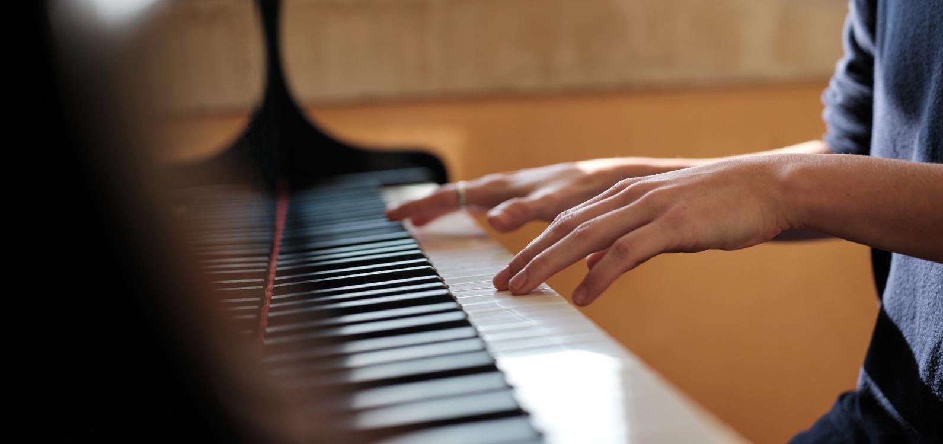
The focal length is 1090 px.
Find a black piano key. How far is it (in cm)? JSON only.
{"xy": [371, 345], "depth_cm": 45.1}
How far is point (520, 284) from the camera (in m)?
0.511
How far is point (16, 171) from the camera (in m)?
0.337
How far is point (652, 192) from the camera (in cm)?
48.7
